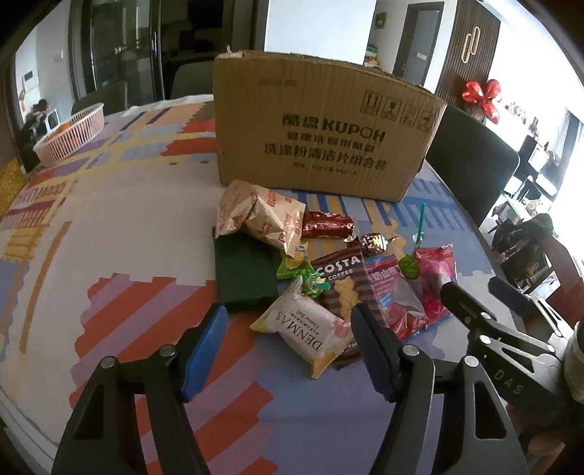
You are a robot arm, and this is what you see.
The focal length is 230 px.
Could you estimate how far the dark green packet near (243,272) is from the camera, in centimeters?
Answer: Estimated at 17.6 cm.
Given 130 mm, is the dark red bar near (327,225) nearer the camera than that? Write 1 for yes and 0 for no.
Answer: 0
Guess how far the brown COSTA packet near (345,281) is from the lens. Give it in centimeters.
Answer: The depth is 17.3 cm.
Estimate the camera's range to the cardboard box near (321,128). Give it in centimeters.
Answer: Roughly 19.2 cm.
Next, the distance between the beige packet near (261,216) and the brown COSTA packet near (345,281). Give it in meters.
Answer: My estimate is 0.085 m.
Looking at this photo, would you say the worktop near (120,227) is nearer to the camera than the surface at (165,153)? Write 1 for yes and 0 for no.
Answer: 1
